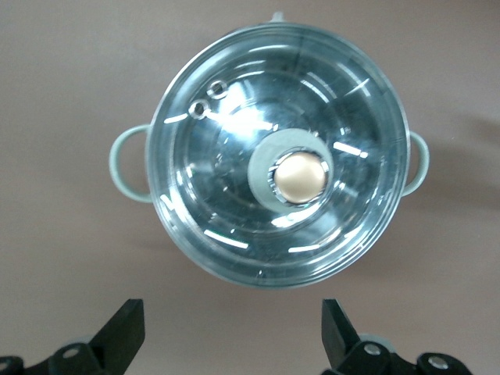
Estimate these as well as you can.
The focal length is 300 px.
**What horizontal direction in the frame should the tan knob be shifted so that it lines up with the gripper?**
Left.

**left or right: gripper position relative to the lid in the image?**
Left.

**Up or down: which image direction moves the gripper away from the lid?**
Down.

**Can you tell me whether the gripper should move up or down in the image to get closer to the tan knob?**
Up.

